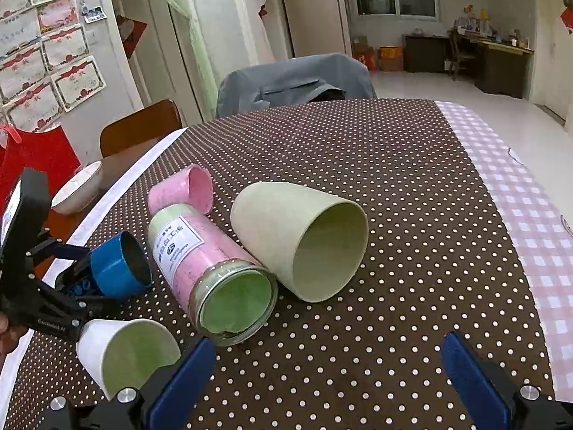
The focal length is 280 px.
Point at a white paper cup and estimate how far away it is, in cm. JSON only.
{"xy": [292, 221], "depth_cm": 17.8}
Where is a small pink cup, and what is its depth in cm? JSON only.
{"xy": [190, 187], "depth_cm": 29.2}
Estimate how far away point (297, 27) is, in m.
2.596
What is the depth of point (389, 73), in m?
3.406
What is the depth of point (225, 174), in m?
0.389
